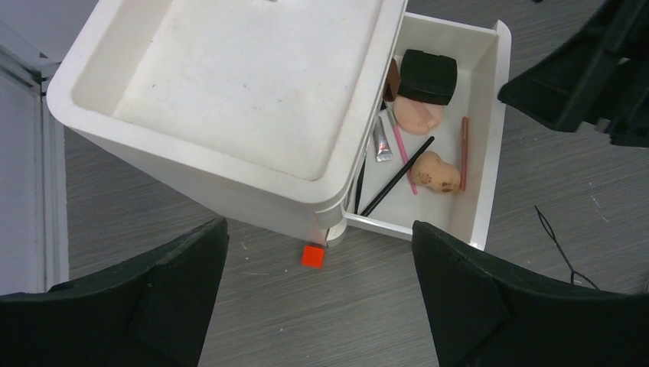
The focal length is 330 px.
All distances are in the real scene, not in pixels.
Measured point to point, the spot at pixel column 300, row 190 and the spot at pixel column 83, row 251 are 42 cm apart.
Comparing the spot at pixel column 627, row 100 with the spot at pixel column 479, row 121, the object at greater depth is the spot at pixel column 479, row 121.
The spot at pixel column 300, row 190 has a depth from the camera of 21 cm.
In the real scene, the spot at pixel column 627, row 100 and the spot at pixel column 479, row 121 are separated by 16 cm, point to point.
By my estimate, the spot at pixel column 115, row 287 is 7 cm from the camera.
